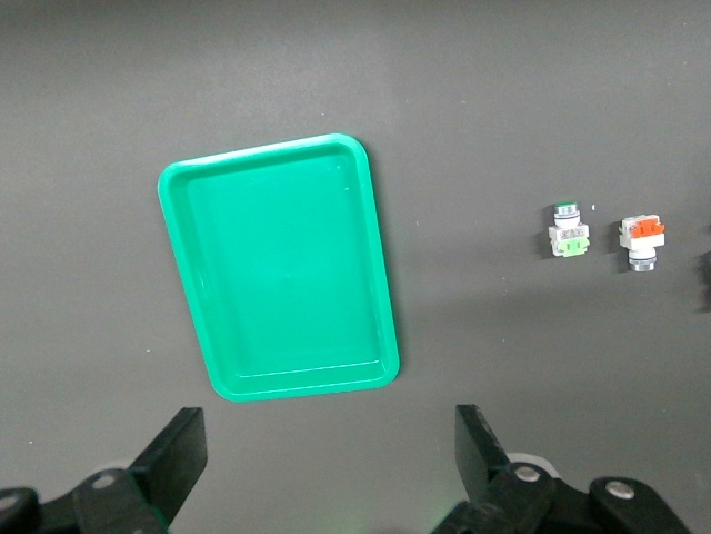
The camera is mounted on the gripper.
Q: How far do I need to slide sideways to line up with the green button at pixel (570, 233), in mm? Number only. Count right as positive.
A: +258
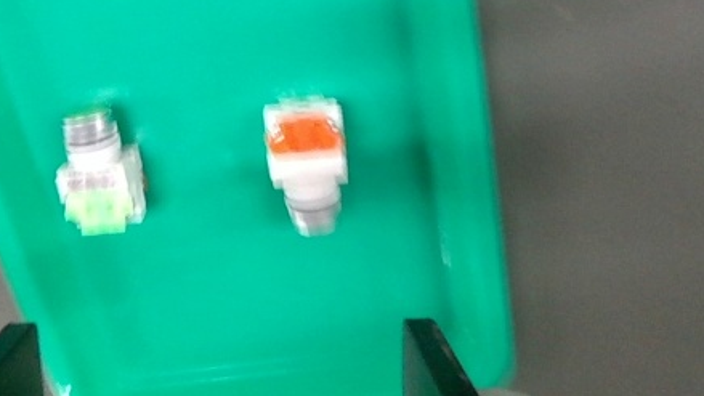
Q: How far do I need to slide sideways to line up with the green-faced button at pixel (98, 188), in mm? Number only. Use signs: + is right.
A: -74
